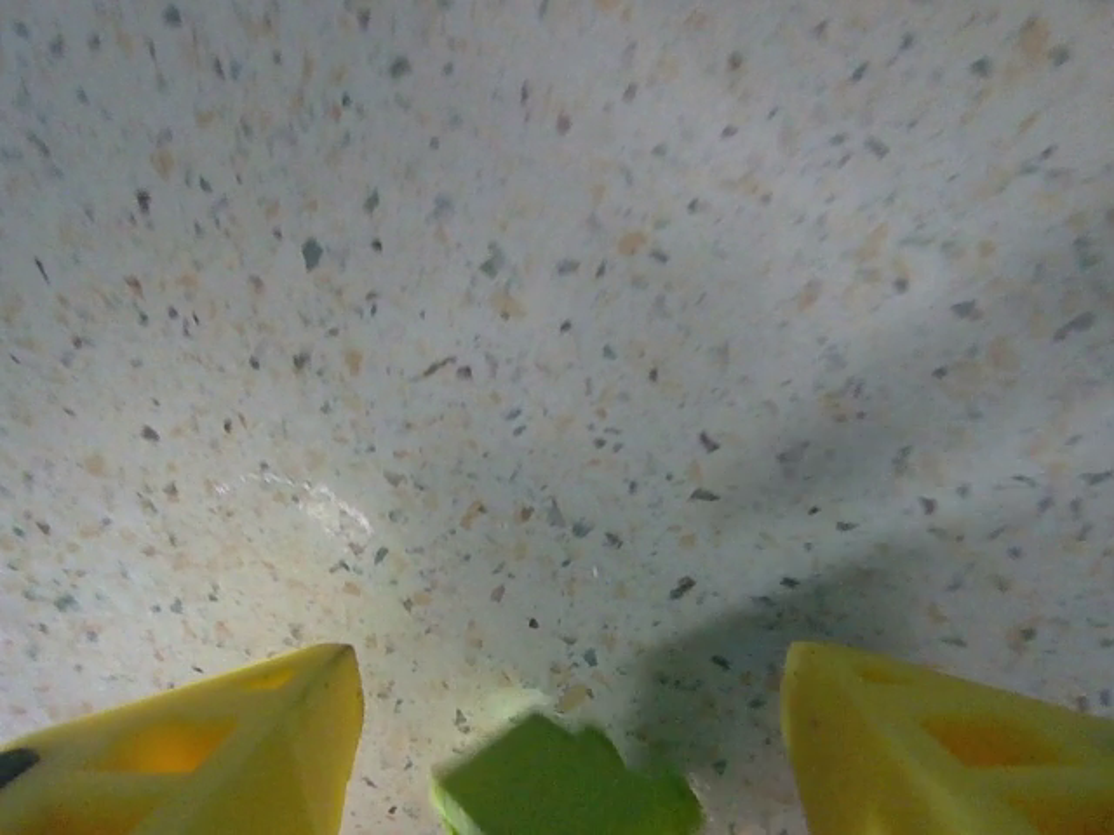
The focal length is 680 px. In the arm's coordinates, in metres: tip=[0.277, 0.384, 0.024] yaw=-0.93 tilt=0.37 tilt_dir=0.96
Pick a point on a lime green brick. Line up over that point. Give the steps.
Lime green brick: at (566, 788)
Going straight down, the gripper lands at: (577, 645)
Offset right in the picture ≈ -0.001 m
Offset up in the picture ≈ -0.014 m
Picture right, in the arm's axes = (cos(yaw), sin(yaw)) = (cos(-0.93), sin(-0.93)) = (0.598, -0.802)
Picture up, in the arm's axes = (-sin(yaw), cos(yaw)) = (0.802, 0.598)
Move = offset right × picture right + offset up × picture up = -0.001 × (0.598, -0.802) + (-0.014) × (0.802, 0.598) = (-0.012, -0.008) m
Goal = tip + move = (0.277, 0.384) + (-0.012, -0.008) = (0.265, 0.376) m
Length of the move = √((-0.012)² + (-0.008)²) = 0.014 m
Already lined up (within 0.02 m)? 0.014 < 0.02, so yes
